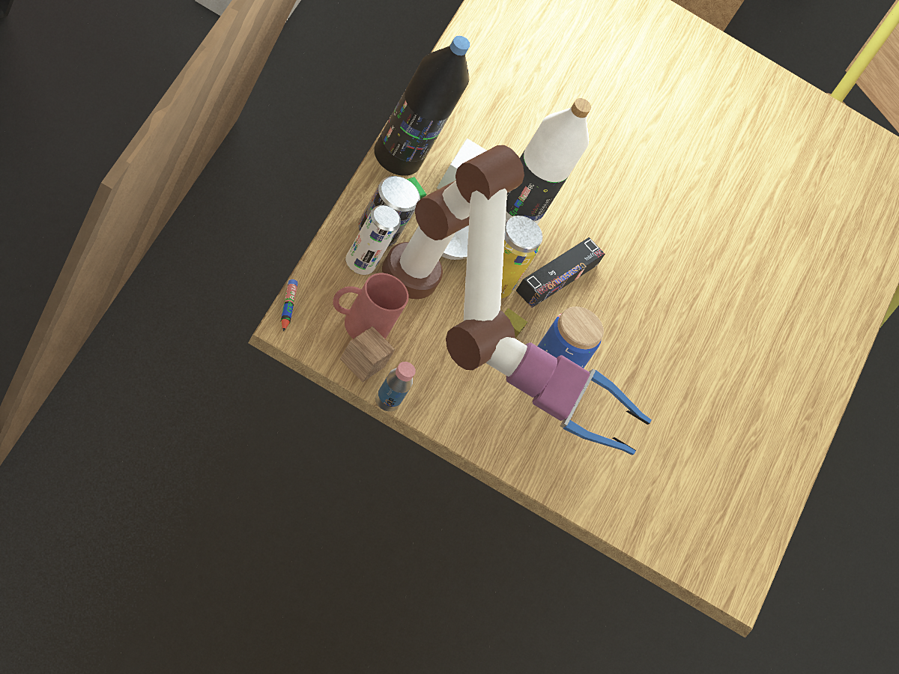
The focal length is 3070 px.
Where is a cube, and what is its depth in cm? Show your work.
Position in the image: (367, 353)
Edges: (351, 370), (383, 338)
Size in pixels = √((383 − 351)² + (370 − 338)²) = 45 px
True size ≈ 7.5 cm
Depth = focal length × true size ÷ size in pixels = 3070 × 7.5 ÷ 45 = 511.7 cm
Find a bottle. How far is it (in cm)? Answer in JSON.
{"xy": [395, 387], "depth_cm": 496.7}
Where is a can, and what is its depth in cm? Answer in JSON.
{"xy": [373, 240], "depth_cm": 508.7}
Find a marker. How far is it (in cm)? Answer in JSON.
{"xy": [288, 303], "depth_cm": 505.1}
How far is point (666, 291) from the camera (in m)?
5.397
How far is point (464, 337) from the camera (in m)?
4.867
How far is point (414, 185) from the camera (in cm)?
527.0
